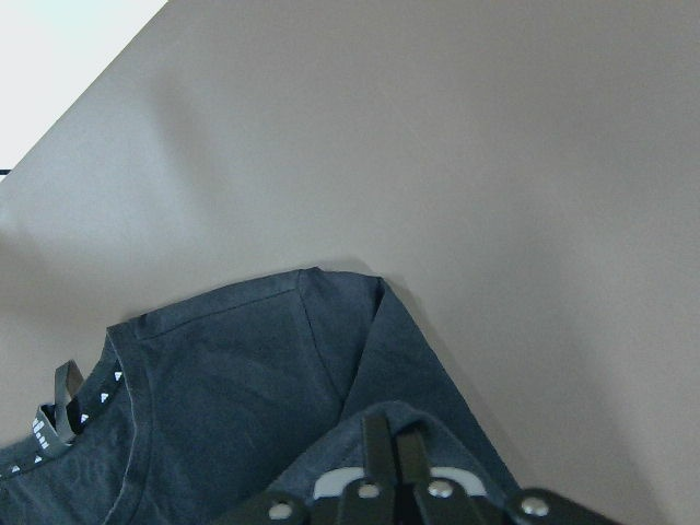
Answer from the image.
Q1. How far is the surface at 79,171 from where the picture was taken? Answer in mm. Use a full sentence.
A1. The distance between the lens and the surface at 79,171 is 376 millimetres.

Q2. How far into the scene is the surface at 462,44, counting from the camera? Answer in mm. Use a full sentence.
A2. The camera is separated from the surface at 462,44 by 308 millimetres.

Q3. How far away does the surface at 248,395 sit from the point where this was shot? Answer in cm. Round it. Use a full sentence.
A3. The camera sees the surface at 248,395 at a depth of 30 centimetres.

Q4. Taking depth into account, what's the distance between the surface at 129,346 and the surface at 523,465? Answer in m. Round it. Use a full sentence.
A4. In the real scene, the surface at 129,346 and the surface at 523,465 are separated by 0.24 metres, point to point.

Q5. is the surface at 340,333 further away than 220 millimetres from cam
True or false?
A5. true

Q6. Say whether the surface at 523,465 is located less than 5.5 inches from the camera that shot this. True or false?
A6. false

